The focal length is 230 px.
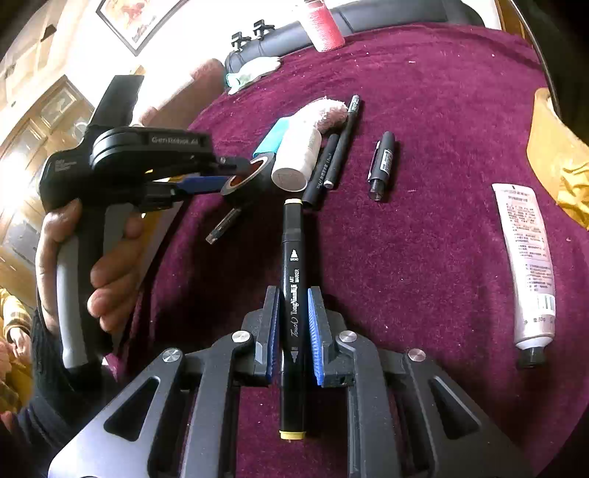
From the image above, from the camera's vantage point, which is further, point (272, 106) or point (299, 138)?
point (272, 106)

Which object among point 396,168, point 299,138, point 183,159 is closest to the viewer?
point 183,159

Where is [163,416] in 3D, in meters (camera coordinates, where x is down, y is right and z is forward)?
(0.046, -0.034, 0.039)

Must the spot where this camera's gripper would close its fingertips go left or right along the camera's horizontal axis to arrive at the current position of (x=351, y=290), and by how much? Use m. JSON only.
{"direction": "right", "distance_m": 0.030}

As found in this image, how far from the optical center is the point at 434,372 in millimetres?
54

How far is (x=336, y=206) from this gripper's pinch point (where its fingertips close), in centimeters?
7.1

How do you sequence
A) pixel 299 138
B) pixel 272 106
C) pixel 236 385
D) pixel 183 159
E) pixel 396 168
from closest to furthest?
pixel 236 385 < pixel 183 159 < pixel 396 168 < pixel 299 138 < pixel 272 106

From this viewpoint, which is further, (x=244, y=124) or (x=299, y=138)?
(x=244, y=124)

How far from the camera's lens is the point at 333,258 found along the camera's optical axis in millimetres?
134

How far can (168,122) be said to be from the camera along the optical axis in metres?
1.172

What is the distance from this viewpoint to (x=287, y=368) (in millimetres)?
93

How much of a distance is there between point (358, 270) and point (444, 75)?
0.890 feet

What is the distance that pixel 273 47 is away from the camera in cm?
107.9

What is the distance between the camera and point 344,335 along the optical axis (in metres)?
0.077

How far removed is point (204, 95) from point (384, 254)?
180.0cm

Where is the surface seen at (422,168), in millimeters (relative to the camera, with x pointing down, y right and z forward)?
(-50, 90, 134)

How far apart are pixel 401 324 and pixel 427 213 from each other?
0.219 ft

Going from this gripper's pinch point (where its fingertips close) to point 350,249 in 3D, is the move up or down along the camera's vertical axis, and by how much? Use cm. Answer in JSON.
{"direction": "up", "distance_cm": 3.1}

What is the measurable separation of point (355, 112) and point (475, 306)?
19.7cm

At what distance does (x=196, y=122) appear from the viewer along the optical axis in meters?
0.502

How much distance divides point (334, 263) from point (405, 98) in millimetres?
194

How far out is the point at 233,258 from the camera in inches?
6.89

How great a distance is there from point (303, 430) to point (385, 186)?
14.8 cm

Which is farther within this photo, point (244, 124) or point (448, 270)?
point (244, 124)

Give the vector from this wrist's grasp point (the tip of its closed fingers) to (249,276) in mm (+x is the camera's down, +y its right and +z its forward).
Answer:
(-11, -31, 28)

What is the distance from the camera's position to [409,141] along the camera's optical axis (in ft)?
0.497

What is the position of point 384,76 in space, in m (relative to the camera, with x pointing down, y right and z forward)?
(-0.218, 0.121, 0.226)
